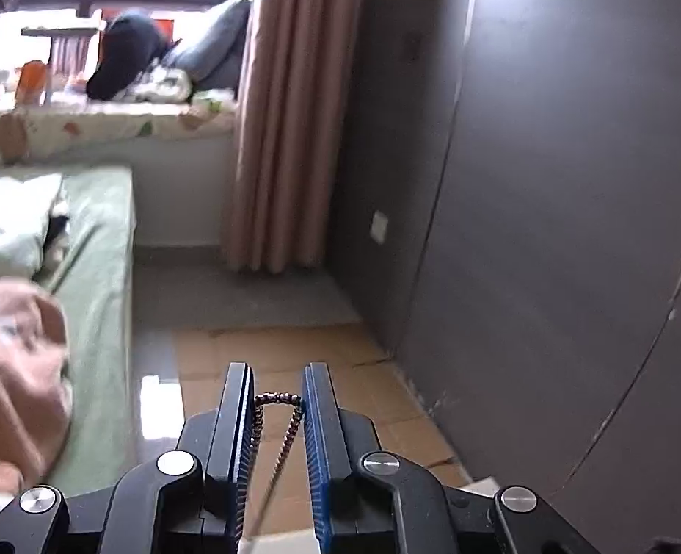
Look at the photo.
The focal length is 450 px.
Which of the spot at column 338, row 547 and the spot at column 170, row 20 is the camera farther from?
The spot at column 170, row 20
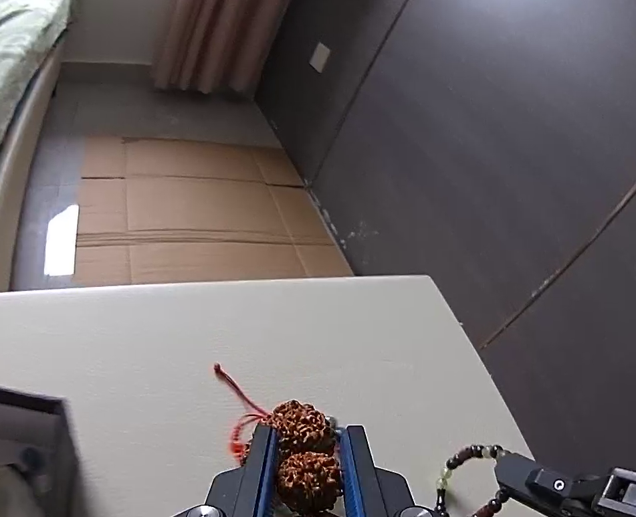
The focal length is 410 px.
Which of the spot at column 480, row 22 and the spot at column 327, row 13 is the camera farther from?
The spot at column 327, row 13
